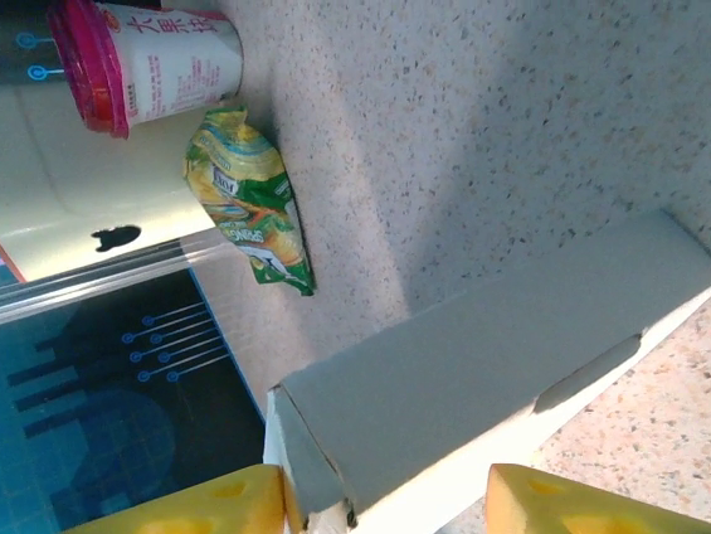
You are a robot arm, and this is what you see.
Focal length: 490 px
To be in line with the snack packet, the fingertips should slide 10.2 centimeters left.
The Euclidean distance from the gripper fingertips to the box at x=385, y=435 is 1.4 centimeters.
